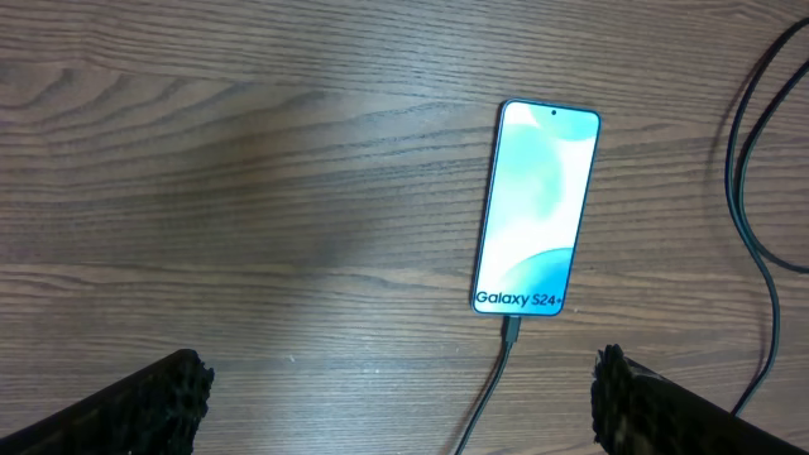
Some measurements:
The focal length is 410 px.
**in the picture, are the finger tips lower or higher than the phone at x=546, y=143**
Lower

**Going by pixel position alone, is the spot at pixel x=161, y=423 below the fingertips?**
Yes

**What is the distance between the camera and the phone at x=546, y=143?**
29.0cm

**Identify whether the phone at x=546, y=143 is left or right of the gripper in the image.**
Right

